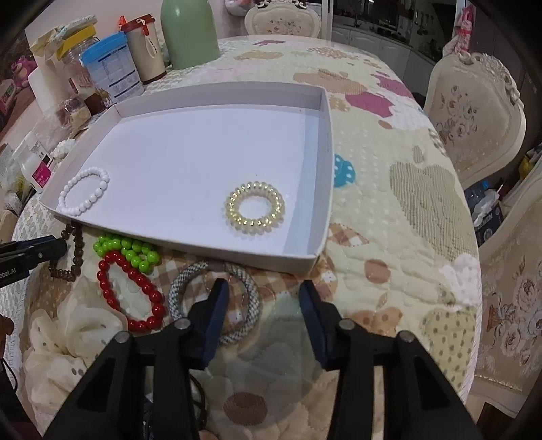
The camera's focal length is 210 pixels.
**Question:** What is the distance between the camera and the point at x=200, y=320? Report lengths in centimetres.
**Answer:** The camera is 8.0 cm from the point at x=200, y=320.

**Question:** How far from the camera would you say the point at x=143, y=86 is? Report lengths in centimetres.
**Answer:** Depth: 32.4 cm.

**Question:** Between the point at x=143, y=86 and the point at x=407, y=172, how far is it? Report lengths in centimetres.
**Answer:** My estimate is 51.7 cm.

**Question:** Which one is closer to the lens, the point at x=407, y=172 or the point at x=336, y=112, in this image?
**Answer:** I'd say the point at x=407, y=172.

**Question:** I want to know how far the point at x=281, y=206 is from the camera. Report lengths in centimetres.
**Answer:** It's roughly 14.5 cm from the lens.

